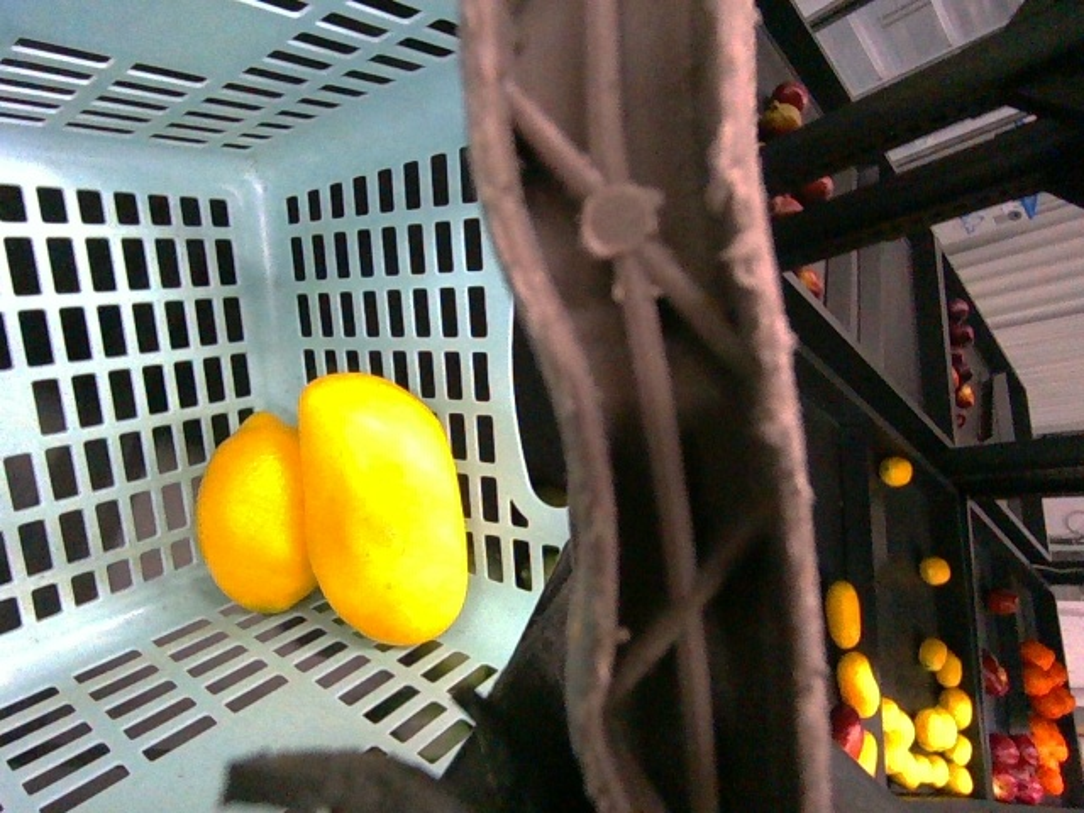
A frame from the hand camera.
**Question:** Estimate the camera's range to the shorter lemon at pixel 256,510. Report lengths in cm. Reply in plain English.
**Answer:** The camera sees the shorter lemon at pixel 256,510 at a depth of 27.3cm.

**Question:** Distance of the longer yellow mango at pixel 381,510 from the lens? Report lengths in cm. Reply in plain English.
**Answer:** From the lens, the longer yellow mango at pixel 381,510 is about 26.3cm away.

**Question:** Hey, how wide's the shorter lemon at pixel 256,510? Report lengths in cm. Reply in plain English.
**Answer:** The shorter lemon at pixel 256,510 is approximately 4.6cm in width.

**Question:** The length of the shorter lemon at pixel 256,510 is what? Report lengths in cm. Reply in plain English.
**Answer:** Lengthwise, the shorter lemon at pixel 256,510 comes in at around 7.9cm.

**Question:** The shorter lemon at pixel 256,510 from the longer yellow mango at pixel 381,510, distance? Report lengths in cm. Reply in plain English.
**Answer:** distance from the shorter lemon at pixel 256,510 to the longer yellow mango at pixel 381,510 is roughly 5.4cm

